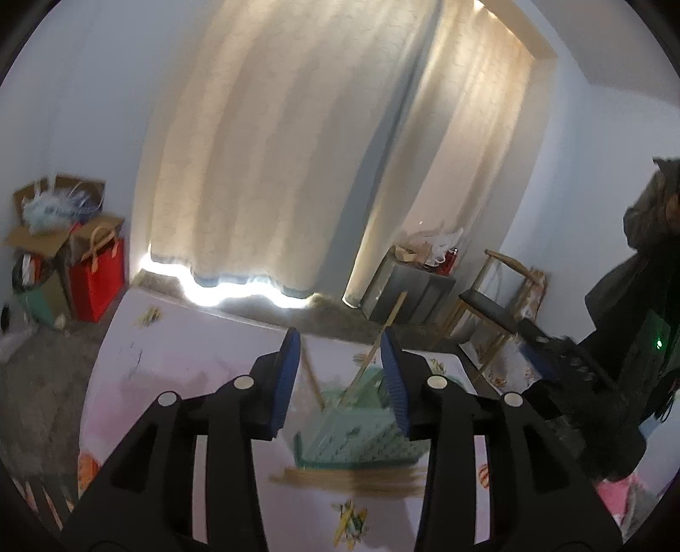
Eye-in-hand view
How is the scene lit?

Dim, backlit through the curtains

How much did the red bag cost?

The photo can't show what the red bag cost.

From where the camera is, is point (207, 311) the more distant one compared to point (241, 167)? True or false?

False

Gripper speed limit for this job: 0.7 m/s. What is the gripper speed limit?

0.7 m/s

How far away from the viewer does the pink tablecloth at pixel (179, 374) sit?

31.4 centimetres

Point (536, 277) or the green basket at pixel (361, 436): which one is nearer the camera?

The green basket at pixel (361, 436)

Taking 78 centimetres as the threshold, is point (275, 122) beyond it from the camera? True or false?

True

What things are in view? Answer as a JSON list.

["curtains", "basket", "wooden sticks", "table", "red bag", "cardboard box", "chair", "gripper fingers"]

